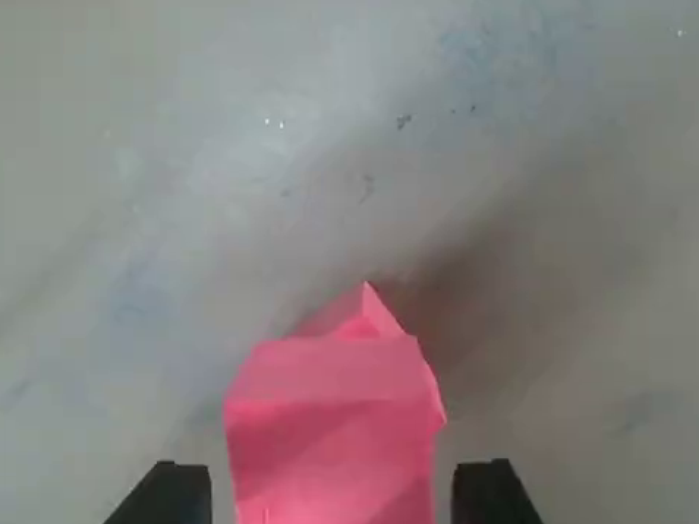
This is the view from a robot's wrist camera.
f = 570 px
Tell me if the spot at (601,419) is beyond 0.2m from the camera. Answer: Yep.
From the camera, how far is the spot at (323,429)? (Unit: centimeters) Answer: I'd estimate 16.0cm.
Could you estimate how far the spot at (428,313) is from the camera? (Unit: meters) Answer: Depth: 0.277m.
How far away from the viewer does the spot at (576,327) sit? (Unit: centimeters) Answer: About 27.6cm from the camera.
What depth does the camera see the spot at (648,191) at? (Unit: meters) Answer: Its depth is about 0.264m.
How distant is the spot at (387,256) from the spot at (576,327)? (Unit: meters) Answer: Roughly 0.101m in a straight line.
